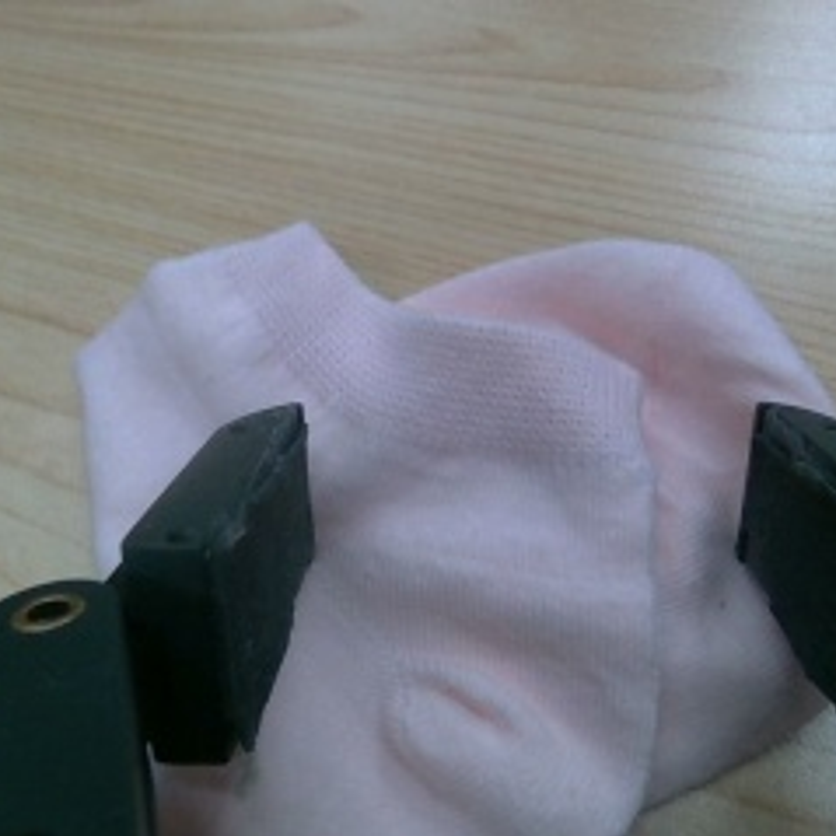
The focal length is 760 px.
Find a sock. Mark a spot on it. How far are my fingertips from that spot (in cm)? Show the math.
Where the fingertips would meet: at (527, 463), depth ≈ 11.2 cm
Sock: at (645, 299), depth ≈ 10.4 cm
Ahead = object depth - fingertip depth = 10.4 - 11.2 = -0.8 cm
Right of the fingertips ≈ 1.5 cm
Down from the fingertips ≈ -2.3 cm
Distance = sqrt(ahead^2 + right^2 + down^2) = sqrt((-0.8)^2 + 1.5^2 + (-2.3)^2) = 2.9 cm
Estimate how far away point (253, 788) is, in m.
0.081
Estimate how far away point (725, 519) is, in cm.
9.4
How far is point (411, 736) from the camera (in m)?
0.083
